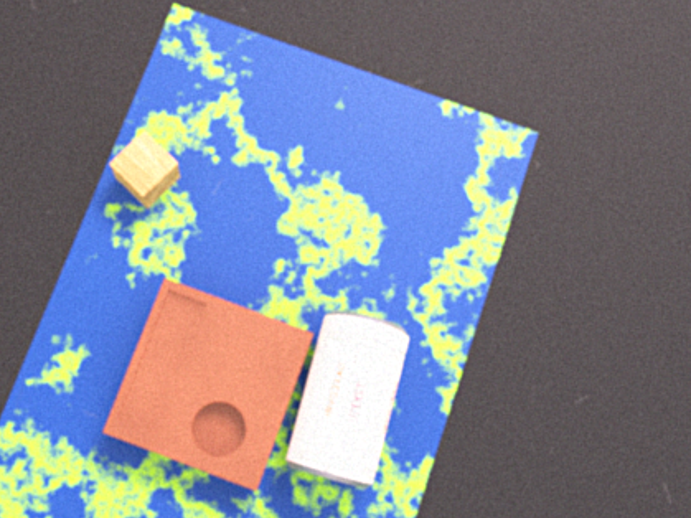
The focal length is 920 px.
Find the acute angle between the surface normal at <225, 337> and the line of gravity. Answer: 0°
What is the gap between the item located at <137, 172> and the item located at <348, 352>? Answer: 6.5 inches
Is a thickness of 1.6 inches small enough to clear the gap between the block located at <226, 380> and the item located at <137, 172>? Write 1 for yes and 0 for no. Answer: 1
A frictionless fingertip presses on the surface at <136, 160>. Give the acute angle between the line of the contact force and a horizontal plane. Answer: 90°
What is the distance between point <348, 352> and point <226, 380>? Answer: 3.8 inches
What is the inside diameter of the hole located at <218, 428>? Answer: 1.6 inches
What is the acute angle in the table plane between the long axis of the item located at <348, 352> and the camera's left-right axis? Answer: 75°
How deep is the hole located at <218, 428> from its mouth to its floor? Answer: 0.5 inches
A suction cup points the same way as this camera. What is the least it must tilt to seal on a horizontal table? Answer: 14°
